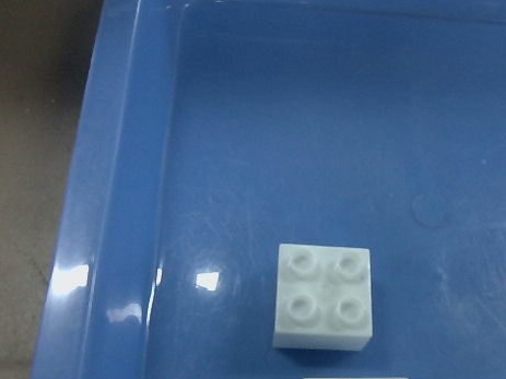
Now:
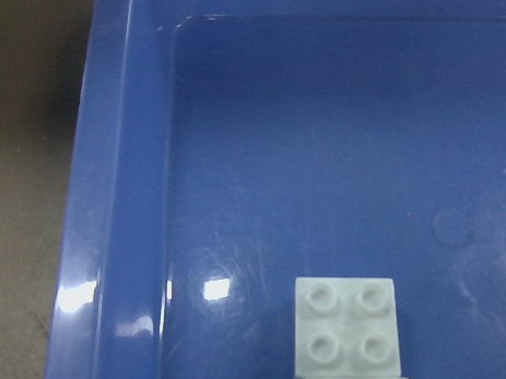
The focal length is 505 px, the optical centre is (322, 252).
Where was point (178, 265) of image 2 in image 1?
[172, 226]
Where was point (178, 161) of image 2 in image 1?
[178, 131]
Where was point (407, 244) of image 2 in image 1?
[387, 221]
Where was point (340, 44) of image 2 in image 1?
[338, 34]
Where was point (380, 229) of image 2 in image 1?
[363, 207]
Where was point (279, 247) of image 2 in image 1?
[267, 216]
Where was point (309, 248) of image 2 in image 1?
[296, 219]
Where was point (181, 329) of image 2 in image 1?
[171, 284]
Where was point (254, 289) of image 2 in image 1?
[241, 253]
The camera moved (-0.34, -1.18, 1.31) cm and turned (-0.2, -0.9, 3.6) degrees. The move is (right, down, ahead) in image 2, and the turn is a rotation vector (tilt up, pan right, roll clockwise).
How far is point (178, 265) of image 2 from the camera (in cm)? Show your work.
Same point in image 1: (172, 226)
Lens distortion: small
Without the rotation = (172, 226) rotated by (0.2, 0.9, -3.6) degrees = (179, 234)
Disparity in y = 234 - 265 = -31 px
Pixels from centre = 234 - 252 = -18 px
Depth = (focal length * move down - pixels from centre * move ahead) / disparity = (505 * (-1.18) - (-18) * 1.31) / (-31) = (-595.9 - (-23.58)) / (-31) = -572.32 / (-31) = 18.5 cm
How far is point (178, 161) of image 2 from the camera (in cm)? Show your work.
Same point in image 1: (178, 131)
Lens distortion: small
Without the rotation = (178, 131) rotated by (0.2, 0.9, -3.6) degrees = (179, 139)
Disparity in y = 139 - 161 = -22 px
Pixels from centre = 139 - 252 = -113 px
Depth = (focal length * move down - pixels from centre * move ahead) / disparity = (505 * (-1.18) - (-113) * 1.31) / (-22) = (-595.9 - (-148.03)) / (-22) = -447.87 / (-22) = 20.4 cm
